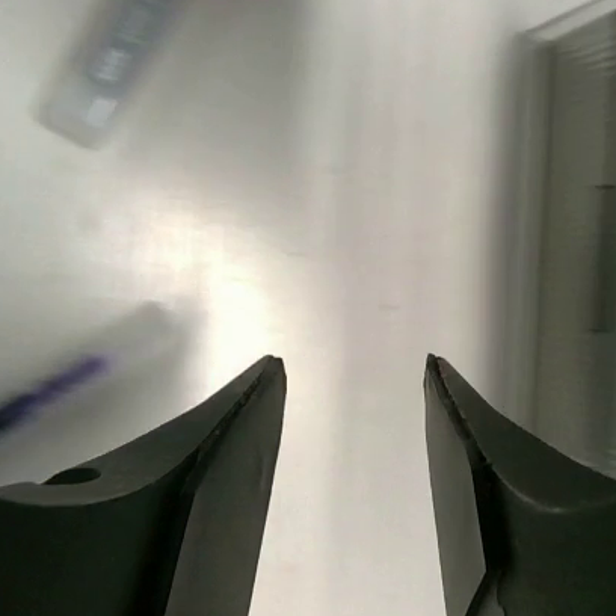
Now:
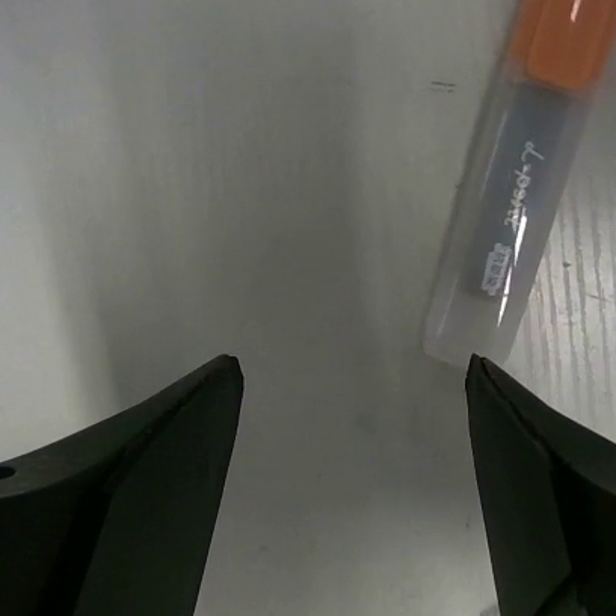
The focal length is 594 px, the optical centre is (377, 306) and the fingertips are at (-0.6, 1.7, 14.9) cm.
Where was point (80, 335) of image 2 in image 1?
out of view
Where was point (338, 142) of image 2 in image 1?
out of view
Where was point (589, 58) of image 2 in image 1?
out of view
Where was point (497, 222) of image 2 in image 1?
[119, 36]
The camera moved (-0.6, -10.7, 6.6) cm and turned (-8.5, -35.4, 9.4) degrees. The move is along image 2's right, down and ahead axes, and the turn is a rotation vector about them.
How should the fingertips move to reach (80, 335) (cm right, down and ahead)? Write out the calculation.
In image 1: out of view, so can't triangulate
Estimated depth ≈ 17.4 cm
Right of the camera = (x - centre x) * depth / focal length = (80 - 377) * 17.4 / 594 = -8.7 cm
Down from the camera = (y - centre y) * depth / focal length = (335 - 306) * 17.4 / 594 = 0.8 cm
From the fingertips = (right, down, depth) - fingertips = (-8.7, 0.8, 17.4) - (-0.6, 1.7, 14.9) = (-8.1, -0.9, 2.5) cm
Would the fingertips close on that exact spot? no
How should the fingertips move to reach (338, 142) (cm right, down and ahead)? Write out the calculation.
In image 1: out of view, so can't triangulate
Estimated depth ≈ 15.8 cm
Right of the camera = (x - centre x) * depth / focal length = (338 - 377) * 15.8 / 594 = -1.0 cm
Down from the camera = (y - centre y) * depth / focal length = (142 - 306) * 15.8 / 594 = -4.4 cm
From the fingertips = (right, down, depth) - fingertips = (-1.0, -4.4, 15.8) - (-0.6, 1.7, 14.9) = (-0.4, -6.1, 0.9) cm
Would the fingertips close on that exact spot? no
